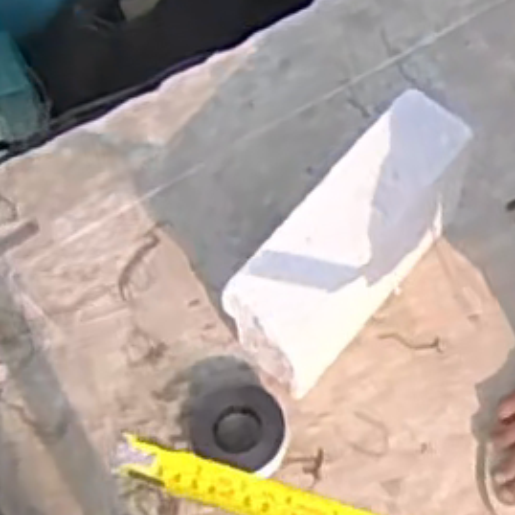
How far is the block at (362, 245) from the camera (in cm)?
107.6
